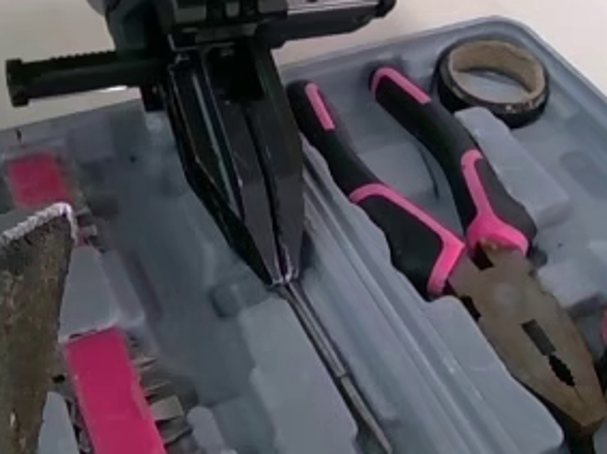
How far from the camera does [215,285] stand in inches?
9.95

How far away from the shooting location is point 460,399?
8.67 inches

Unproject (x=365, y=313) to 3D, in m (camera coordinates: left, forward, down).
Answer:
(-0.017, 0.235, 0.024)

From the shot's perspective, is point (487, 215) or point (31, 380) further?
point (487, 215)

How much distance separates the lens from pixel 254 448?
0.217m

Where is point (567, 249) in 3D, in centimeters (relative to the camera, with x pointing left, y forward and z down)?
(-8.5, 27.1, 0.7)

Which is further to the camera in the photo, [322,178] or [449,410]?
[322,178]

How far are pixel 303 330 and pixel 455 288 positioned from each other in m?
0.049

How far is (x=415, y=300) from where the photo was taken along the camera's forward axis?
24.2cm

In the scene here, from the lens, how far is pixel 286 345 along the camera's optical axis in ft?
0.755

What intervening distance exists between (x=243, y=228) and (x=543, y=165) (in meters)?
0.120

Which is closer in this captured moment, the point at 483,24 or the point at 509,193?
the point at 509,193

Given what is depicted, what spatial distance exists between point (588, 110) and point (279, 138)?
130mm

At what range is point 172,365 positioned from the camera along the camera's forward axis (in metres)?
0.234

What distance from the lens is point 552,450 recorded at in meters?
0.217

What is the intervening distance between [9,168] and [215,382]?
10.2 centimetres

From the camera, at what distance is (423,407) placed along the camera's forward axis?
0.217m
